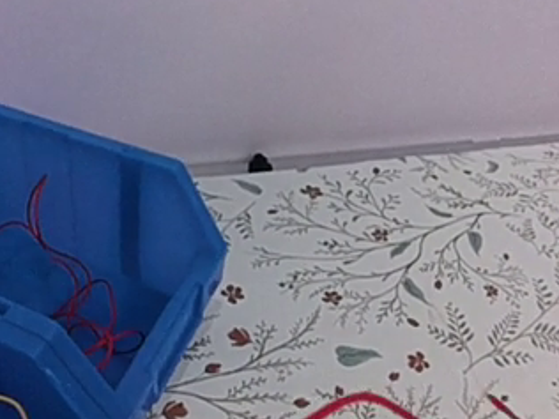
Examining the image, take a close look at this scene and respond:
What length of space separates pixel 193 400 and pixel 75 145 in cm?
17.8

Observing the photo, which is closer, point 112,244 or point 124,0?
point 112,244

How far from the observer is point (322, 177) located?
0.562 meters

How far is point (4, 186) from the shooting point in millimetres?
414

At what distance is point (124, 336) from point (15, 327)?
144 millimetres

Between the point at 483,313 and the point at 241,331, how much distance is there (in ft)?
0.631

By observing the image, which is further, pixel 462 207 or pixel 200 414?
pixel 462 207

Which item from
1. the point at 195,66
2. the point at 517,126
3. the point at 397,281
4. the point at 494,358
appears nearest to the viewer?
the point at 494,358

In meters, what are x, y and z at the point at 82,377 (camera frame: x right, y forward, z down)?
(-0.090, 0.262, 0.079)

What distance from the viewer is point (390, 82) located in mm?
590

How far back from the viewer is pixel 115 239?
1.333 feet

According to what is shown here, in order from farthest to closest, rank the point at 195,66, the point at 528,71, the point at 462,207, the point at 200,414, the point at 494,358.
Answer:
the point at 528,71 → the point at 462,207 → the point at 195,66 → the point at 494,358 → the point at 200,414

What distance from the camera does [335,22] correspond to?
1.713 feet

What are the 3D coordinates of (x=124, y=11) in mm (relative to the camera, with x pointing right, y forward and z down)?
(-123, 449, -156)

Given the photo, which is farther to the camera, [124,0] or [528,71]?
[528,71]

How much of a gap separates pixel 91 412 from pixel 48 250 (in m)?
0.198

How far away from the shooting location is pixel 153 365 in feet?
1.044

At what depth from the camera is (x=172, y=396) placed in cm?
36.4

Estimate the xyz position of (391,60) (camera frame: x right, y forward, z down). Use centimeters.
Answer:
(11.1, 57.2, -14.4)

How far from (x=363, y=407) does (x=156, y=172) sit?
0.201 meters

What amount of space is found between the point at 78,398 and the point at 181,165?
6.21 inches

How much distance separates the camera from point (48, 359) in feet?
0.809

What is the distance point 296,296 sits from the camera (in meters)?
0.446
